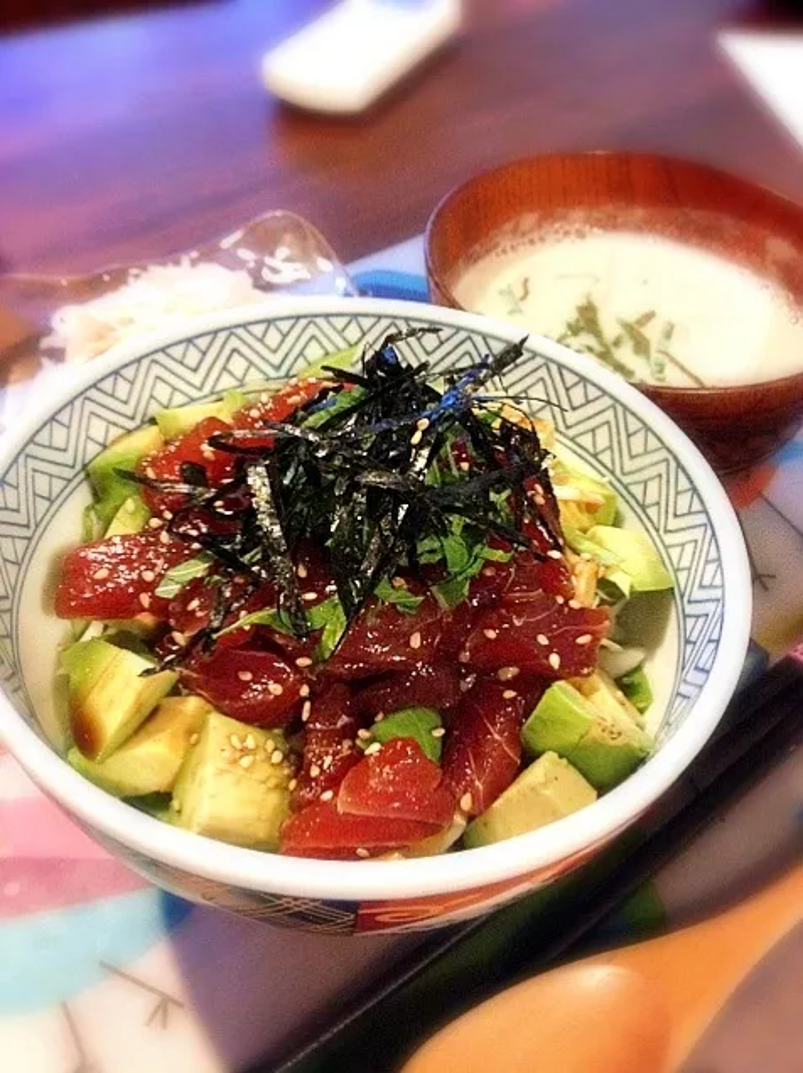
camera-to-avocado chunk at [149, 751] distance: 312 millimeters.
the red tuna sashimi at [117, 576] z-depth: 333 millimeters.
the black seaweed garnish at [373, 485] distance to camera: 330 millimeters.
